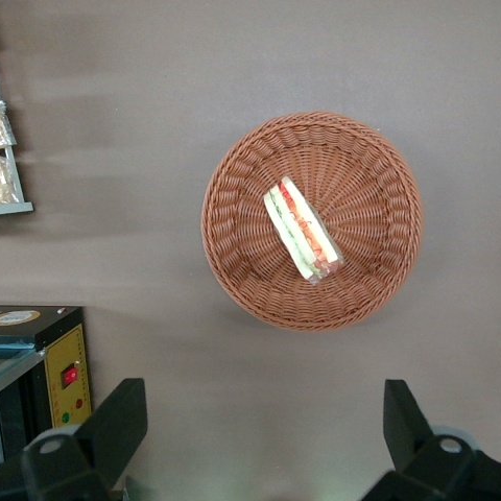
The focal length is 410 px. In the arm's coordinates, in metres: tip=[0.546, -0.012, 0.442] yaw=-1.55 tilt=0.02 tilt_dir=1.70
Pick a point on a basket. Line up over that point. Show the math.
Basket: pixel (379, 157)
Going straight down, the gripper lands at: (290, 253)
Offset right in the image ≈ 0.115 m
Offset up in the image ≈ 0.117 m
Image right, in the arm's axes = (cos(yaw), sin(yaw)) = (cos(-1.55), sin(-1.55)) = (0.021, -1.000)
Image up, in the arm's axes = (-sin(yaw), cos(yaw)) = (1.000, 0.021)
Move = offset right * image right + offset up * image up = 0.115 * (0.021, -1.000) + 0.117 * (1.000, 0.021) = (0.119, -0.113) m
Target = tip + move = (0.546, -0.012) + (0.119, -0.113) = (0.665, -0.125) m
Distance to move = sqrt(0.119^2 + (-0.113)^2) = 0.164 m
Lined up to begin with (within 0.02 m)? 0.164 >= 0.02, so no
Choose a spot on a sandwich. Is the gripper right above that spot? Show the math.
Sandwich: pixel (301, 231)
Going straight down, the gripper lands at: (290, 253)
Offset right in the image ≈ 0.013 m
Offset up in the image ≈ 0.026 m
Image right, in the arm's axes = (cos(yaw), sin(yaw)) = (cos(-1.55), sin(-1.55)) = (0.021, -1.000)
Image up, in the arm's axes = (-sin(yaw), cos(yaw)) = (1.000, 0.021)
Move = offset right * image right + offset up * image up = 0.013 * (0.021, -1.000) + 0.026 * (1.000, 0.021) = (0.026, -0.012) m
Target = tip + move = (0.546, -0.012) + (0.026, -0.012) = (0.572, -0.024) m
Distance to move = sqrt(0.026^2 + (-0.012)^2) = 0.029 m
Lined up (within 0.02 m)? 0.029 >= 0.02, so no
